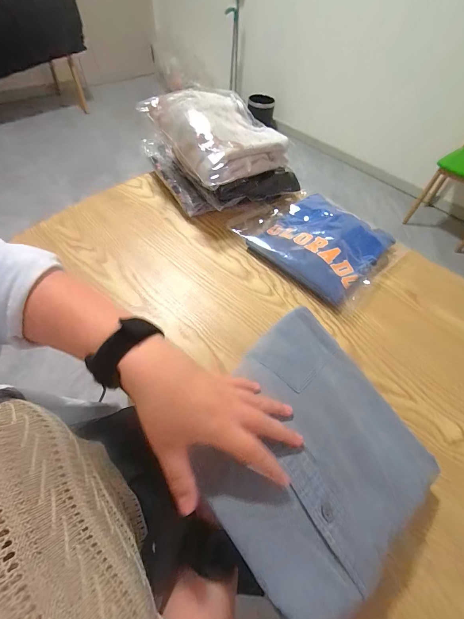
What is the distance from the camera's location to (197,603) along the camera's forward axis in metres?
0.24

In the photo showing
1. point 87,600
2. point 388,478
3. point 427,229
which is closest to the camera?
point 87,600

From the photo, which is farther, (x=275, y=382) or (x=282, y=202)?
(x=282, y=202)

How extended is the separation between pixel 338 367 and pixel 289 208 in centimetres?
41.6

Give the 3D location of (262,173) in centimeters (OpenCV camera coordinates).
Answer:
(6.4, -28.5, 57.7)

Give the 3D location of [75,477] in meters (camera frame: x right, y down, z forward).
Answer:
(-0.127, 0.135, 0.229)

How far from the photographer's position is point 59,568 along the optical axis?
0.18 m

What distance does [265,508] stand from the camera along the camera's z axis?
0.24 metres

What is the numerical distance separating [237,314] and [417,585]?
0.37 meters

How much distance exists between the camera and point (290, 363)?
32.4 cm

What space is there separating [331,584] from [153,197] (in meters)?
0.67

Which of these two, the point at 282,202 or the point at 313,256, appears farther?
the point at 282,202

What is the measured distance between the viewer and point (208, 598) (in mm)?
247

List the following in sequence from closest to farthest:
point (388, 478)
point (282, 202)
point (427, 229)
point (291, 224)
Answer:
point (388, 478) → point (291, 224) → point (282, 202) → point (427, 229)

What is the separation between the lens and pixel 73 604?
17.0cm

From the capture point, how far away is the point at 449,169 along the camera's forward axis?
5.357ft

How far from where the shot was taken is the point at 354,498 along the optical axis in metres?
0.27

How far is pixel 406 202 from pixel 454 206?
30.8 cm

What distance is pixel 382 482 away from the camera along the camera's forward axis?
0.904 ft

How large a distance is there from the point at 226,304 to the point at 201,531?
304 mm

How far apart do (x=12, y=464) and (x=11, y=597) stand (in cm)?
7.1

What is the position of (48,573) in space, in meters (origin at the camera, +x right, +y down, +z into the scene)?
(-0.111, 0.159, 0.172)
